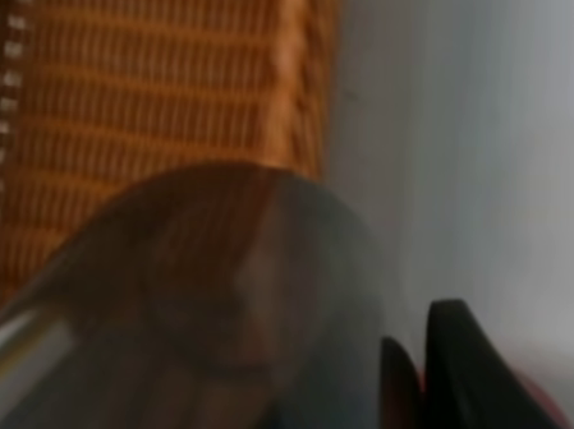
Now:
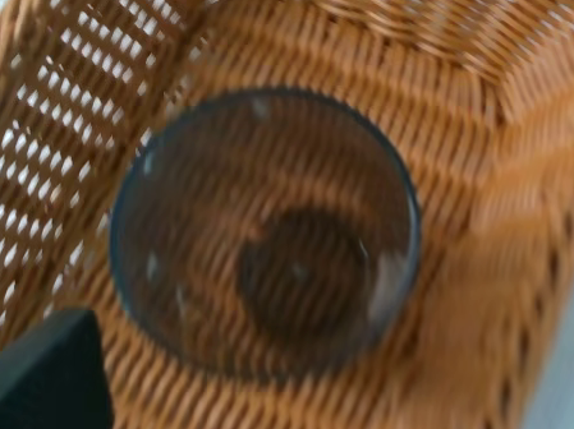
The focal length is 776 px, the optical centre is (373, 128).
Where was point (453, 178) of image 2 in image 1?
out of view
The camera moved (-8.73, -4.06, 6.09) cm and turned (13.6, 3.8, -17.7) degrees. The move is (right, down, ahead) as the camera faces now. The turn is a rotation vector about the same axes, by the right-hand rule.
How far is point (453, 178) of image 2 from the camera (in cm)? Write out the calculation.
Same point in image 1: out of view, so can't triangulate
Depth by eye ≈ 31.4 cm
